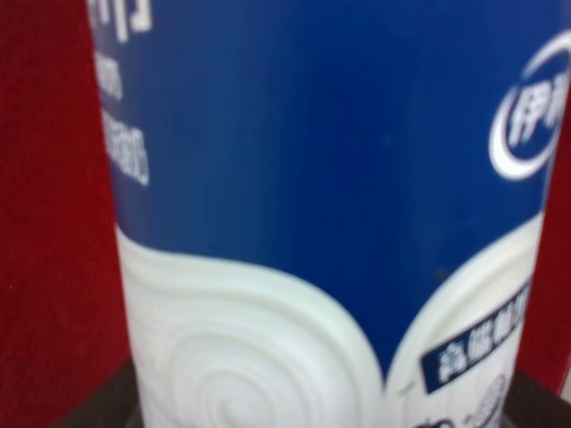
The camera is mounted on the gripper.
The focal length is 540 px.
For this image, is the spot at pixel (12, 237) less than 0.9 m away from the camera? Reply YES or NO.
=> YES
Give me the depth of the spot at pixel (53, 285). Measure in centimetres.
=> 39.6 cm
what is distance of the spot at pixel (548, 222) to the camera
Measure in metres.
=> 0.364 m
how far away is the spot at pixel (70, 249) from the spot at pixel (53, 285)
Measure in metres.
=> 0.029 m
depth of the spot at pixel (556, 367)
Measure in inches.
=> 13.8 in
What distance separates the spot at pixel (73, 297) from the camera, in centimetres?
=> 39.3 cm
